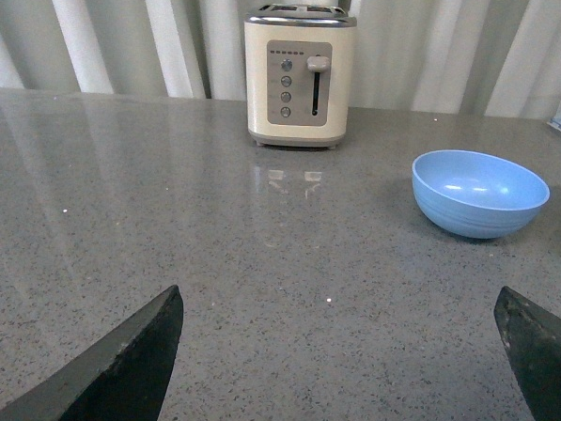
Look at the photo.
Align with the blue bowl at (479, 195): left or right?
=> right
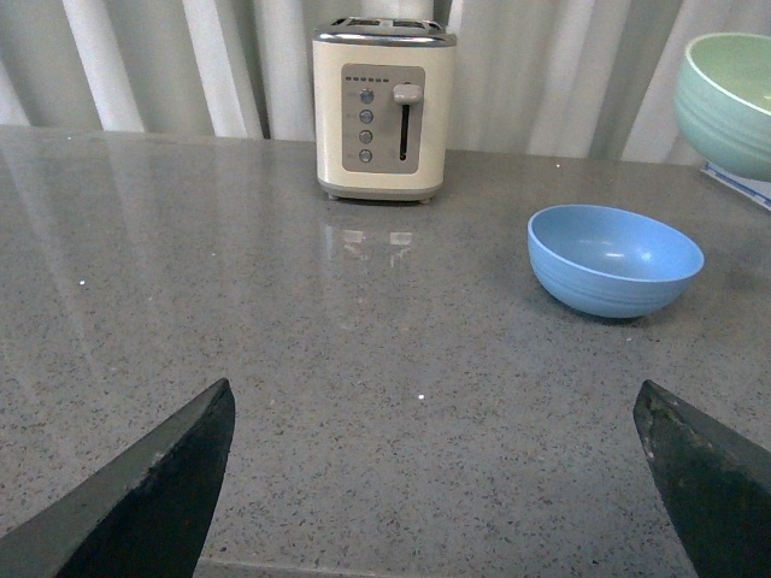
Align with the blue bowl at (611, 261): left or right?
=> right
